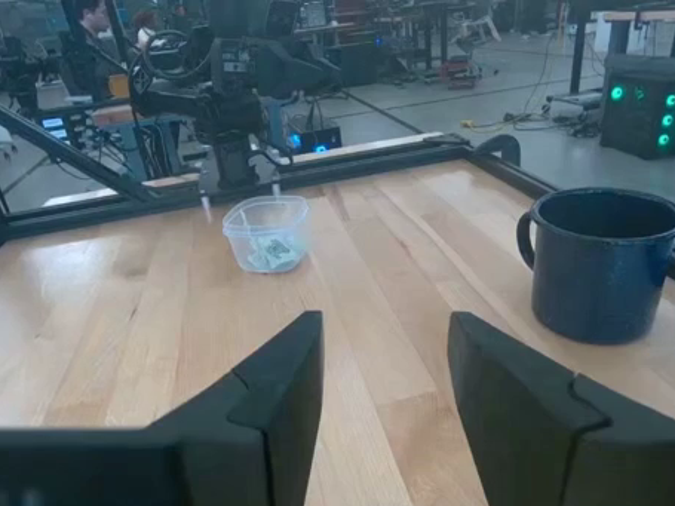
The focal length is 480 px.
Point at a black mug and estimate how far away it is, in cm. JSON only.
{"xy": [573, 254], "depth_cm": 33.4}
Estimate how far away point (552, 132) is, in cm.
411.6
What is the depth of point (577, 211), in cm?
39.7
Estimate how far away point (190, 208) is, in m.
0.73
